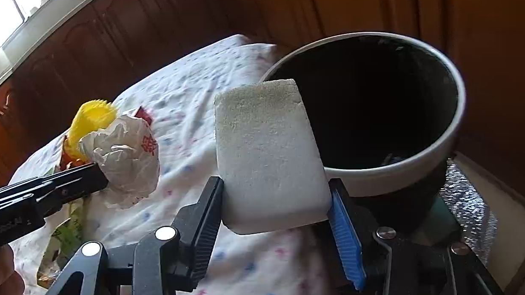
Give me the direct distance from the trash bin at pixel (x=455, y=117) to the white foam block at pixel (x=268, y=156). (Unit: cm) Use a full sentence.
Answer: Taking depth into account, the trash bin at pixel (x=455, y=117) and the white foam block at pixel (x=268, y=156) are 14.5 cm apart.
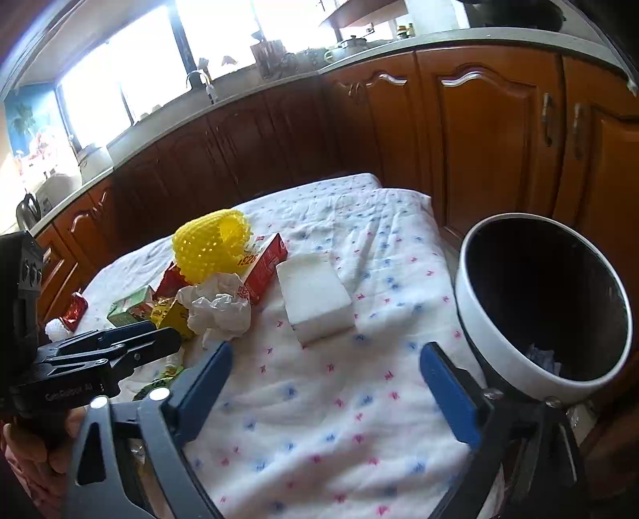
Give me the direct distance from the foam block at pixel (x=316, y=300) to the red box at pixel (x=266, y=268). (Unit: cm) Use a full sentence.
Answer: Taking depth into account, the foam block at pixel (x=316, y=300) and the red box at pixel (x=266, y=268) are 9.5 cm apart.
